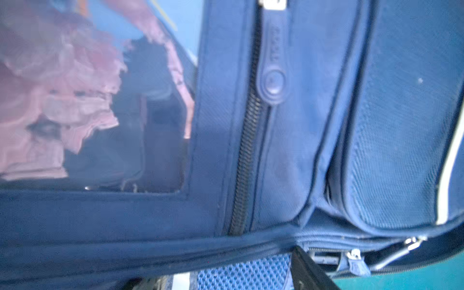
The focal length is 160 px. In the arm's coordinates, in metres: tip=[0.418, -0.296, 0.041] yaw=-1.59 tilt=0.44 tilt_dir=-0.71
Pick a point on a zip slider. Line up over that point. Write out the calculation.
Zip slider: at (273, 86)
Where the gripper would land: (230, 242)
Error right in the picture ≈ 0.012 m
Error up in the picture ≈ 0.079 m
Picture right, in the arm's axes = (cos(yaw), sin(yaw)) = (cos(-1.59), sin(-1.59)) = (-0.019, -1.000)
Picture up, in the arm's axes = (-sin(yaw), cos(yaw)) = (1.000, -0.019)
Move = error right × picture right + error up × picture up = 0.012 × (-0.019, -1.000) + 0.079 × (1.000, -0.019) = (0.079, -0.014) m
Goal = tip + move = (0.418, -0.296) + (0.079, -0.014) = (0.497, -0.310) m
Length of the move = √(0.079² + (-0.014)²) = 0.080 m
Lined up before the move (within 0.02 m)? 0.080 ≥ 0.02, so no
